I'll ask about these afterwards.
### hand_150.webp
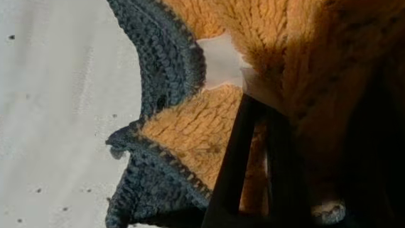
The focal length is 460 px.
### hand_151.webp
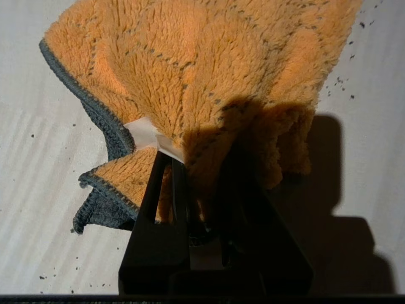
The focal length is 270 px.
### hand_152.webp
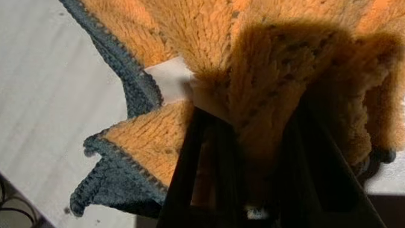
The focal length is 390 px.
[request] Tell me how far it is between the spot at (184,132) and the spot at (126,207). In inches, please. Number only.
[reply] 1.4
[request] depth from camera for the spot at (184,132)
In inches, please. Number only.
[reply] 4.6
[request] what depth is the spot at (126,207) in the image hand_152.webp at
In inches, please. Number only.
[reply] 5.2
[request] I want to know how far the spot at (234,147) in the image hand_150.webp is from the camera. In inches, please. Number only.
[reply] 3.8
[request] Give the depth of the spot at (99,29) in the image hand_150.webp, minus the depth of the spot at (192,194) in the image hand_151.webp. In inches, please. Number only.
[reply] 2.2
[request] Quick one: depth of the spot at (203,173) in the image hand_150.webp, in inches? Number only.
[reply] 4.5
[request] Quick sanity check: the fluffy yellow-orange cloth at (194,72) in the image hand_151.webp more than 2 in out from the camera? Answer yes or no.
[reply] Yes.
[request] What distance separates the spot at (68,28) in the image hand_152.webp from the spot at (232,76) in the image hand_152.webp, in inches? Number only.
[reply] 3.0
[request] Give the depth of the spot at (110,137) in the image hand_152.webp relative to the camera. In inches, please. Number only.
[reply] 4.8
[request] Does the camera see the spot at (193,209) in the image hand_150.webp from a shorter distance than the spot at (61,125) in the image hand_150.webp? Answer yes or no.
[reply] Yes.
